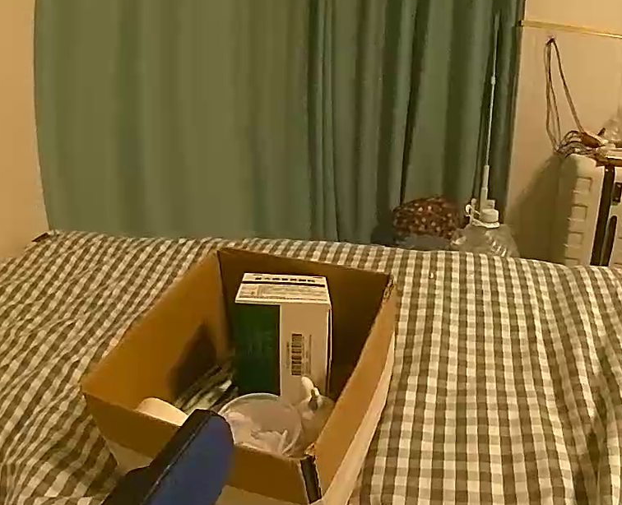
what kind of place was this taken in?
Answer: it looks like a bedroom, with a bed in front of a curtain.
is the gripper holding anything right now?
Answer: it doesn't look like it's holding anything that can be seen.
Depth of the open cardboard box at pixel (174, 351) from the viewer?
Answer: 0.45 m
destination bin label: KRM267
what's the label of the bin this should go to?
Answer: KRM267
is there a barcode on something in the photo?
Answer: yes, there's a barcode on the green and white package.
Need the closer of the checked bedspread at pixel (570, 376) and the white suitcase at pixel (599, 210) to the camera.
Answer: the checked bedspread
